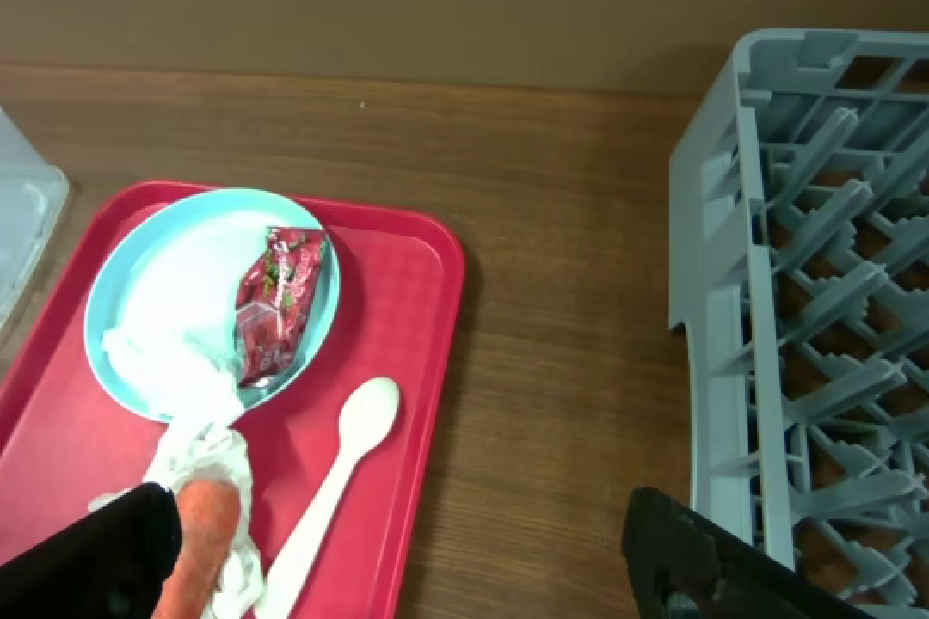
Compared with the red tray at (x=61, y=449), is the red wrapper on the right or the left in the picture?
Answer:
right
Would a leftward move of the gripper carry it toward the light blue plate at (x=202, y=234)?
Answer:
yep
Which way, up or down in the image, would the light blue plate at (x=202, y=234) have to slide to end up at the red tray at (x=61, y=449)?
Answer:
down
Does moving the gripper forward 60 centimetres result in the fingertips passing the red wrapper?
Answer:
yep
